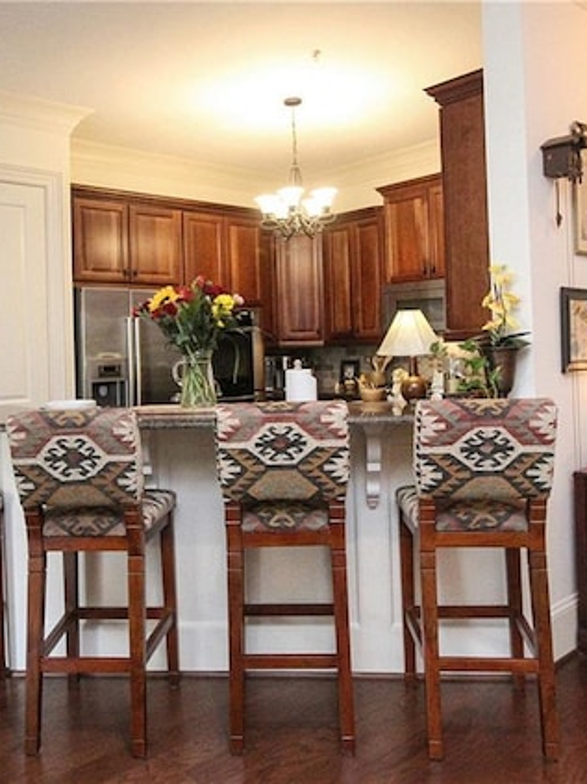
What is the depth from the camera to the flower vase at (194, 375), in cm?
276.0
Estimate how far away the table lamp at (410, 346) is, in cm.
301.6
